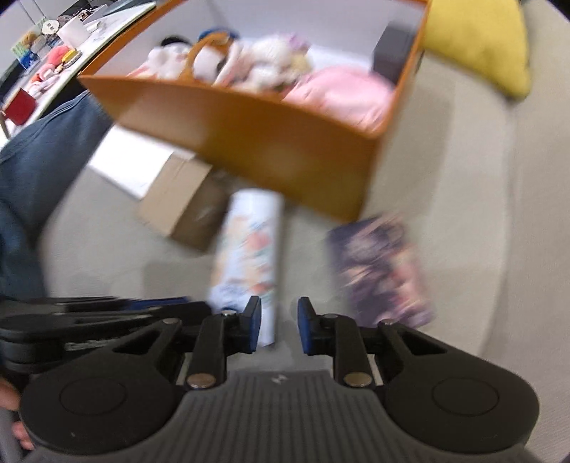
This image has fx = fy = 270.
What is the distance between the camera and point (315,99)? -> Roughly 7.6 in.
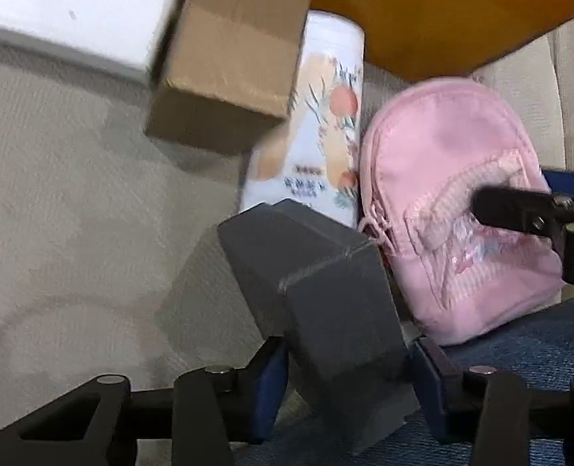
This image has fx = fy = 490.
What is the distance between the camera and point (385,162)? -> Roughly 7.6 in.
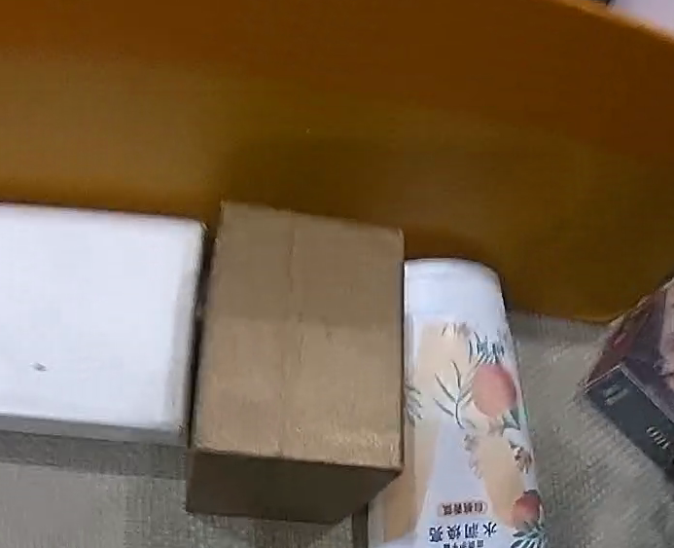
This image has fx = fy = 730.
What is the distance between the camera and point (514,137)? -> Roughly 6.6 in.
